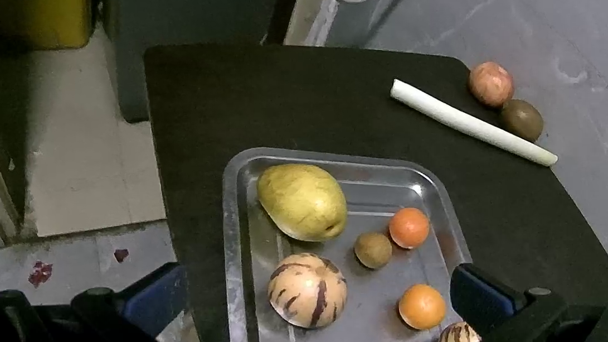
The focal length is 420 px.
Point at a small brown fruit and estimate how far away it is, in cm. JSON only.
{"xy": [372, 249], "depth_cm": 31.3}
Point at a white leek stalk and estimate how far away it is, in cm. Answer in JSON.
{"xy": [471, 129], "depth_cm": 48.0}
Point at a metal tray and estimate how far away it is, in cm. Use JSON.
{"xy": [237, 226], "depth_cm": 29.8}
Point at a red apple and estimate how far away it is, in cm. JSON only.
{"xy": [491, 83], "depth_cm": 53.0}
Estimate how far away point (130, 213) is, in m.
1.077
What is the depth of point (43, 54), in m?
1.328
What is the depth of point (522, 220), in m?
0.424
